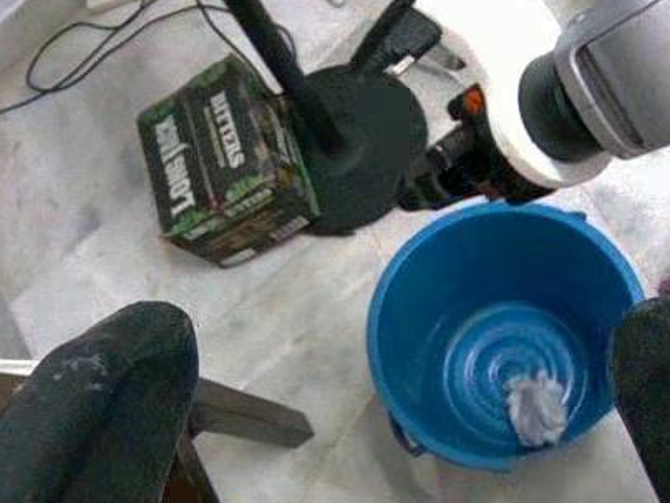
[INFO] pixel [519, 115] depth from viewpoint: 11in
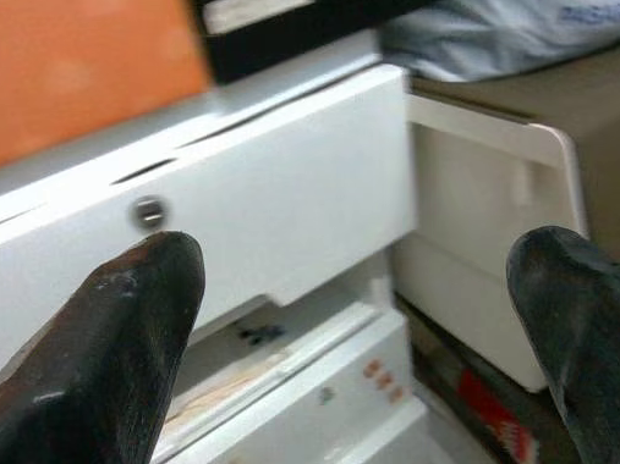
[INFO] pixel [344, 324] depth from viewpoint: 21in
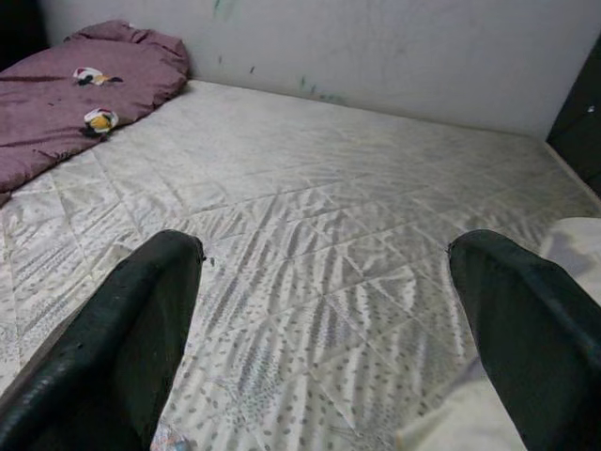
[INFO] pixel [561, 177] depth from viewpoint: 40in
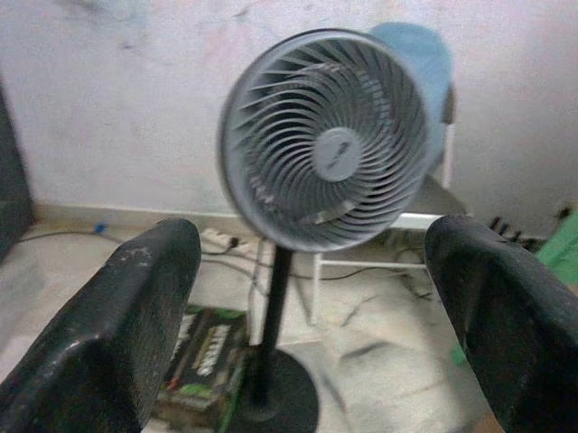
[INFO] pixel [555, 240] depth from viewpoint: 31in
